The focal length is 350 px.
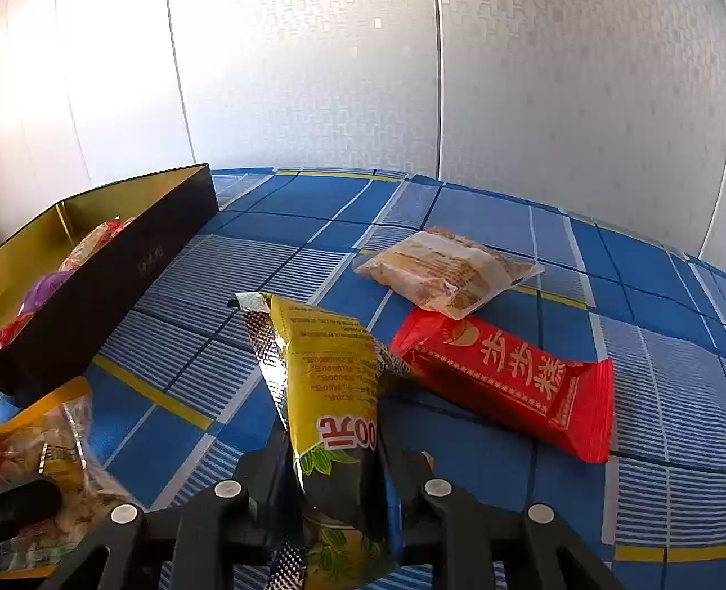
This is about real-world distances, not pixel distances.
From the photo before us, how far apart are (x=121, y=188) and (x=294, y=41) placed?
28.0 centimetres

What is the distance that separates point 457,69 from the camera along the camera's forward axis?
1.047ft

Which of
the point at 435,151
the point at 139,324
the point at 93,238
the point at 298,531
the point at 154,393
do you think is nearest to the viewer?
the point at 298,531

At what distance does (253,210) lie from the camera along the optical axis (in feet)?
1.066

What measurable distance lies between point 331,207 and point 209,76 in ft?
1.064

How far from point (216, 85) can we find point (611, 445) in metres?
0.576

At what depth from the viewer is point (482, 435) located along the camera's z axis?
0.429 feet

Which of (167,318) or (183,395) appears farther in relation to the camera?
(167,318)

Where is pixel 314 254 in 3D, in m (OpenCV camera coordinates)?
(-0.035, -0.030, 0.249)

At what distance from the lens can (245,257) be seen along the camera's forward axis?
250 millimetres

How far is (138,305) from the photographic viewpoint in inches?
8.12

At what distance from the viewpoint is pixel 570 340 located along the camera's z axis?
0.572 feet

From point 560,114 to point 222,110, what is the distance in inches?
17.67

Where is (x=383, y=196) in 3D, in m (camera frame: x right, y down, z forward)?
(0.021, -0.097, 0.329)

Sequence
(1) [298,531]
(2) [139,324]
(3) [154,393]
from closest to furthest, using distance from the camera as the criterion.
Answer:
(1) [298,531] < (3) [154,393] < (2) [139,324]

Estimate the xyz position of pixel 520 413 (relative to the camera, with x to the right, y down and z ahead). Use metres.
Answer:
(0.066, 0.047, 0.126)

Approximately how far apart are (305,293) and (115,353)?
126 mm

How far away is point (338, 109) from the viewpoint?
0.392m

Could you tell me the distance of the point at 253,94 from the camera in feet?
1.336

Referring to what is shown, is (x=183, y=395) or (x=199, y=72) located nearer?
(x=183, y=395)

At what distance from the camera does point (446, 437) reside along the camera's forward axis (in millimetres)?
131

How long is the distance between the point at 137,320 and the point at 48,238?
1.042 feet
